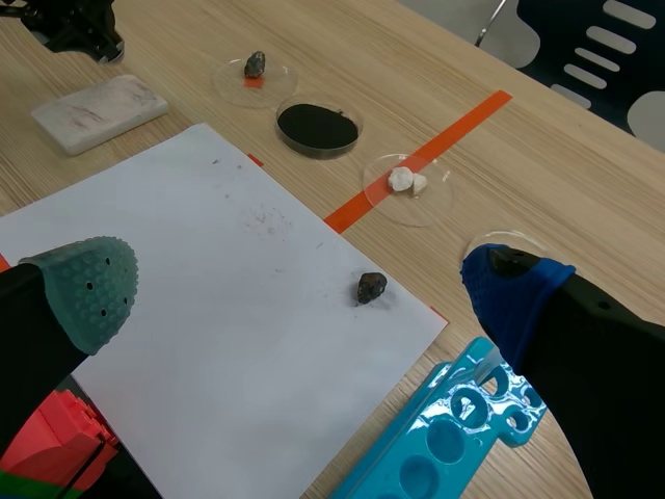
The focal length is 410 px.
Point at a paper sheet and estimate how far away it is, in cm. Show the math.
Position in the image: (209, 301)
Endpoints: (103, 413), (289, 194)
Size in pixels = sqrt((289 - 103)^2 + (413 - 194)^2) = 287 px
True size ≈ 21.1 cm
Distance = focal length * true size / size in pixels = 410 * 21.1 / 287 = 30.1 cm
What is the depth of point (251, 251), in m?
0.322
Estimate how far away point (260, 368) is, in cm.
27.2
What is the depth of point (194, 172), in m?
0.359
